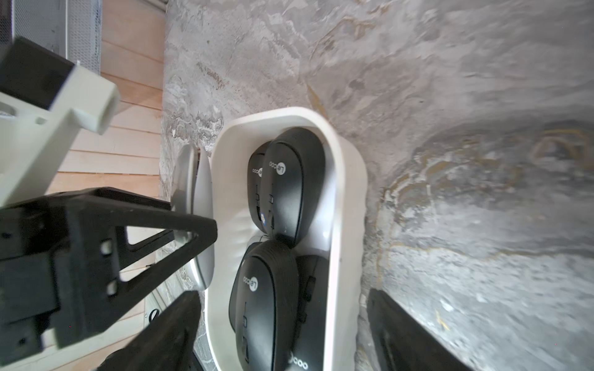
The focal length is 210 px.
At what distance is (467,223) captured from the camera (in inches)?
5.18

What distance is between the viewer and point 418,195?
0.15 m

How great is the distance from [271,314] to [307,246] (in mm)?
60

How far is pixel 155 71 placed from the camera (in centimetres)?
58.3

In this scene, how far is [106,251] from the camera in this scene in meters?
0.10

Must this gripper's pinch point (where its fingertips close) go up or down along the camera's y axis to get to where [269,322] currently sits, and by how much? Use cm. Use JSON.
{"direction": "down", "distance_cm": 4.1}

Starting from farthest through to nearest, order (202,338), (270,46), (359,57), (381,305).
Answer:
1. (202,338)
2. (270,46)
3. (359,57)
4. (381,305)

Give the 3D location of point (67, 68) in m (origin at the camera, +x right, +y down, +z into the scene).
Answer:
(-0.122, -0.060, 0.116)

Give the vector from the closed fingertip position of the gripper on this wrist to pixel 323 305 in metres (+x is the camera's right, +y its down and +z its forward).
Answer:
(0.027, 0.033, 0.056)

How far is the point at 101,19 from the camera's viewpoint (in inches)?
16.38

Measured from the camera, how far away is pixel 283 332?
146 mm

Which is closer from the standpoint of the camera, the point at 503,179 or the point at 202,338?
the point at 503,179

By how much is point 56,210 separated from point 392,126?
216mm

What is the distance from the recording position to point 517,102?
0.12 metres

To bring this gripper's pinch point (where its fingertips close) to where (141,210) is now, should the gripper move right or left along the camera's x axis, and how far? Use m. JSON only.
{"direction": "left", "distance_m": 0.083}

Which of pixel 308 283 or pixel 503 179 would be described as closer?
pixel 503 179

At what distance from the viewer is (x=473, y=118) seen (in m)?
0.13

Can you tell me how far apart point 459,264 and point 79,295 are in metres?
0.21

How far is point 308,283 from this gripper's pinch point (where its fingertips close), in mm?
77

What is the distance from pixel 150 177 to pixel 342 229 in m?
0.66

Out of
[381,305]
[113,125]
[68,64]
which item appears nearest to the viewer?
[381,305]

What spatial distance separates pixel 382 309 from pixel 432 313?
9.5cm

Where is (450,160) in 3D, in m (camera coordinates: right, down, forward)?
(0.110, -0.014, 0.138)

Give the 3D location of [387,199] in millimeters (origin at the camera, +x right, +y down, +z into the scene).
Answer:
(81, 12, 165)

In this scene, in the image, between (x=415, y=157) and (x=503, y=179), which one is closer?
(x=503, y=179)

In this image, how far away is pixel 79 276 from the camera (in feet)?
0.31

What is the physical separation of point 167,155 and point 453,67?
0.56m
